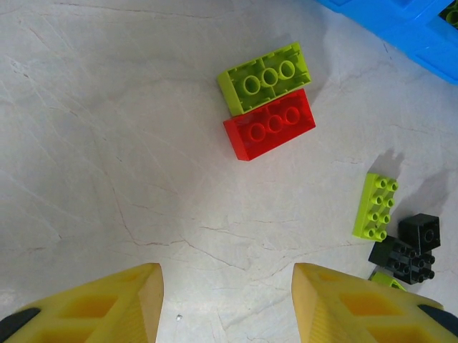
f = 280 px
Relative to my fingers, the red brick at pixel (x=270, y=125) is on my right.
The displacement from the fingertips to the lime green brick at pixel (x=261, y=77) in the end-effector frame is 0.03 m right, 0.05 m up and 0.14 m forward.
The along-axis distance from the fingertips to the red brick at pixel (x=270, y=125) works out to 0.13 m.
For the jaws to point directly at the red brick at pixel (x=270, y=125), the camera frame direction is up.
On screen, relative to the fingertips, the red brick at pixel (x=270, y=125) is higher.
